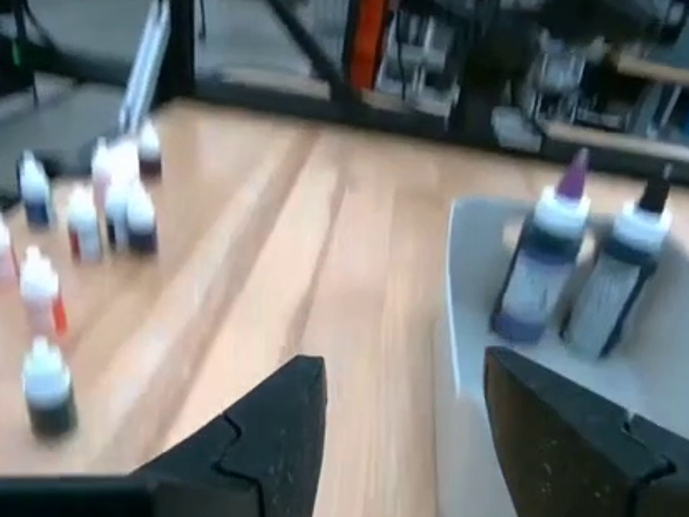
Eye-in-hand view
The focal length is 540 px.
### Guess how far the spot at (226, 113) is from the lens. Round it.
64 cm.

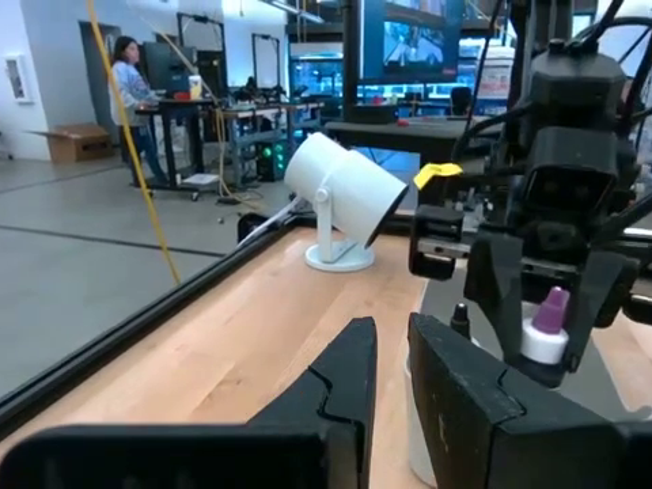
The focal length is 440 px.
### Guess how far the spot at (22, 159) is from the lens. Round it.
547 cm.

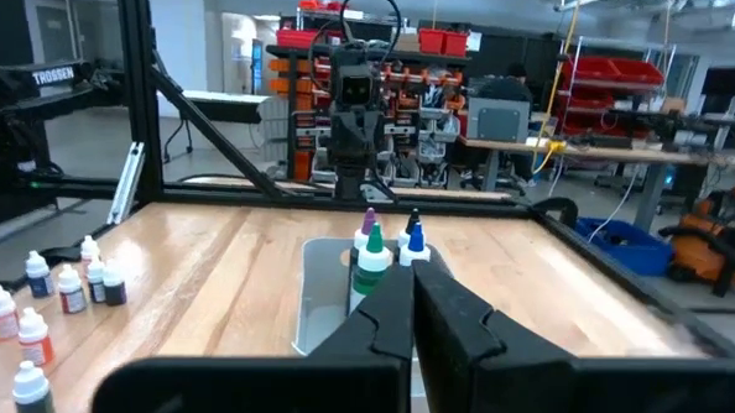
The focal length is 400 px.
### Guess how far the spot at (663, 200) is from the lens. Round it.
338 cm.

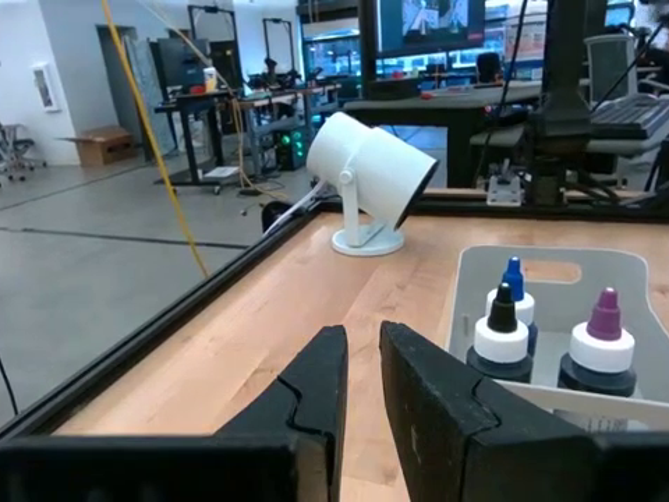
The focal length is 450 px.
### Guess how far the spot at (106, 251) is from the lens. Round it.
297 cm.

